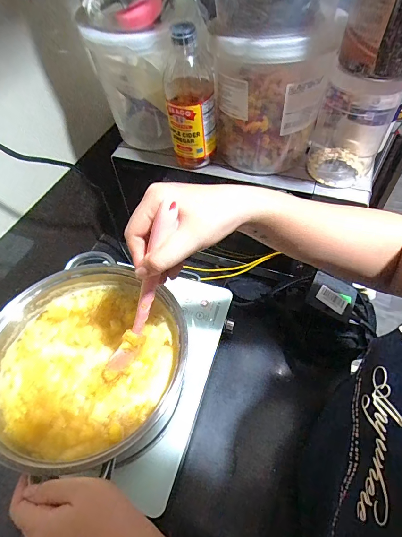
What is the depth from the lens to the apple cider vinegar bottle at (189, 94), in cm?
44.8
